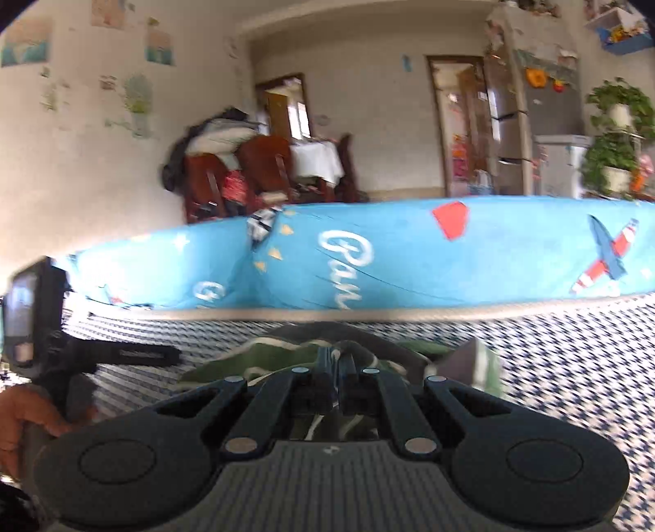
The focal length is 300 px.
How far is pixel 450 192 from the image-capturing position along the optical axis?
13.008 ft

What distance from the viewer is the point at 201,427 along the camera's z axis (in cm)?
6.1

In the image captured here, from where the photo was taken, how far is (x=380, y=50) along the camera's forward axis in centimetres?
322.3

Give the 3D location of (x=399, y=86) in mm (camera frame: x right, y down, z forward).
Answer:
(940, -2693, 3441)

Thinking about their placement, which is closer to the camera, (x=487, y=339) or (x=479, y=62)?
(x=487, y=339)

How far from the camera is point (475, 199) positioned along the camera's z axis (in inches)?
17.87

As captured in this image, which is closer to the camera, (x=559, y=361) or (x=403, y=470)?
(x=403, y=470)

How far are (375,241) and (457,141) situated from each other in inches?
172.86

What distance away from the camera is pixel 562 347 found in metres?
0.316

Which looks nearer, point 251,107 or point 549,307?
point 549,307

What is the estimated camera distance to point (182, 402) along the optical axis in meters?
0.073

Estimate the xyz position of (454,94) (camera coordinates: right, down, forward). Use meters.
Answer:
(1.865, -2.841, 3.654)

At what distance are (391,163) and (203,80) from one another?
2682 mm

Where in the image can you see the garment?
[262,352]

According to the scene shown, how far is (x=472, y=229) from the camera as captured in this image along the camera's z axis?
44.6 cm

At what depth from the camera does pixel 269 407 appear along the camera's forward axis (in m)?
0.073

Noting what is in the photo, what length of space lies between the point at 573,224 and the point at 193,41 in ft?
9.451

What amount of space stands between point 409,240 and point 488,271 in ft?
0.458
